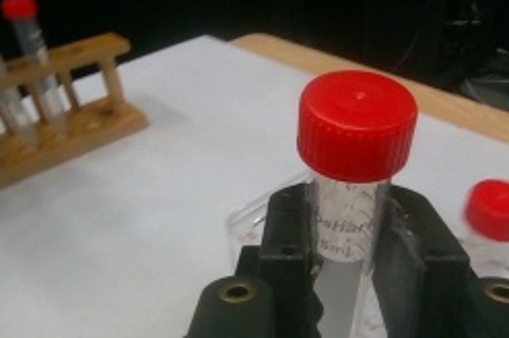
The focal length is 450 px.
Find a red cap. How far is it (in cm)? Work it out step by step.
Pixel: (357, 122)
Endpoints: (300, 117), (411, 135)
Span in pixels = sqrt((411 - 300)**2 + (135 - 117)**2) = 112 px
True span ~ 1.7 cm
Depth = focal length * true span / span in pixels = 450 * 1.7 / 112 = 6.8 cm
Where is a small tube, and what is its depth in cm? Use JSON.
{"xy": [19, 7], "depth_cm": 33.6}
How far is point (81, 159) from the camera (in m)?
0.403
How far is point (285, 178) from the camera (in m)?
0.373
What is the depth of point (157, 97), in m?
0.494
